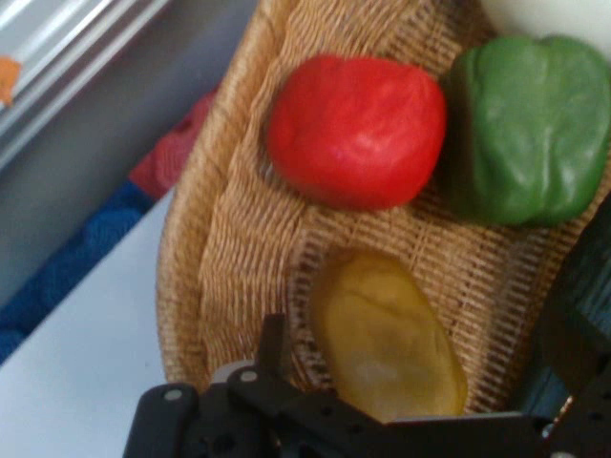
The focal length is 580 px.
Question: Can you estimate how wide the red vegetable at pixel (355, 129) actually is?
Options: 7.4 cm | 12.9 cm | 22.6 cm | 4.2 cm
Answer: 7.4 cm

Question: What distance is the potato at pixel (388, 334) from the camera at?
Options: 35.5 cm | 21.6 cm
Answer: 21.6 cm

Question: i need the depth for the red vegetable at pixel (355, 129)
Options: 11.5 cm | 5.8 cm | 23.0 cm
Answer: 23.0 cm

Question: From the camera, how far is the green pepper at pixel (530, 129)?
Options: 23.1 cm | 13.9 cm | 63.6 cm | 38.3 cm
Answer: 23.1 cm

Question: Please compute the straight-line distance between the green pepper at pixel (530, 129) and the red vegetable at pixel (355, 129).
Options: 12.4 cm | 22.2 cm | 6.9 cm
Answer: 6.9 cm

